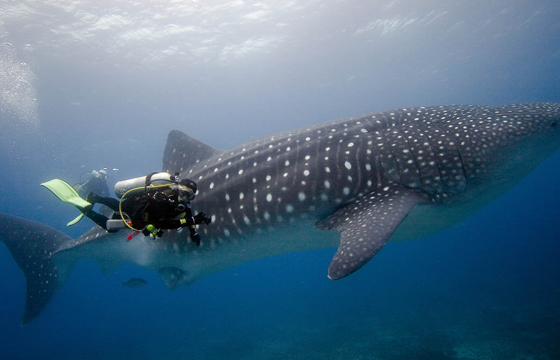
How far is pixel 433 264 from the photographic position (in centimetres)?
4174

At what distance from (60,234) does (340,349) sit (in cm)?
1163

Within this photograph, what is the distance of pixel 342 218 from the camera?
4.74 m

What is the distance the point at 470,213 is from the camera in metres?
5.55

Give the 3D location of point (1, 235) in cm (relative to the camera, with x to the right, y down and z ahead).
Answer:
(-703, 141, 728)

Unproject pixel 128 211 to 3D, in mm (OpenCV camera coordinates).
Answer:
(-2058, 437, 3990)

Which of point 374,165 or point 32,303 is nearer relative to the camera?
point 374,165

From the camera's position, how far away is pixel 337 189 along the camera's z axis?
497 cm

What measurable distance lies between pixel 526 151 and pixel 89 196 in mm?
6914

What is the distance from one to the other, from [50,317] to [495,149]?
245ft

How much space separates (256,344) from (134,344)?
12755mm

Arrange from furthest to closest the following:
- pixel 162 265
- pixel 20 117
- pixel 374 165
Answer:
pixel 20 117 > pixel 162 265 > pixel 374 165

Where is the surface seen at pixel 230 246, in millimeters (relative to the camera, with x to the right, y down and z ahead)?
(-986, 1304, 5797)

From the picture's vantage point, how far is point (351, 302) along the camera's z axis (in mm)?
24598

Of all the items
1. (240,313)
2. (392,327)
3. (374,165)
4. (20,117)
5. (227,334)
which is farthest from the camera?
(20,117)

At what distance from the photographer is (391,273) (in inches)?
1448

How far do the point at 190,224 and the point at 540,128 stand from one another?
5.62 meters

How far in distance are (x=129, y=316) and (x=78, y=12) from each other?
36.3m

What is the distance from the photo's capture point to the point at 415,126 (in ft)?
18.1

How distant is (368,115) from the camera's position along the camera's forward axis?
249 inches

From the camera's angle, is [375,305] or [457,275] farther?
[457,275]

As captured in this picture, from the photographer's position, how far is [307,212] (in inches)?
201

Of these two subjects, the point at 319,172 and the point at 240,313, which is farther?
the point at 240,313
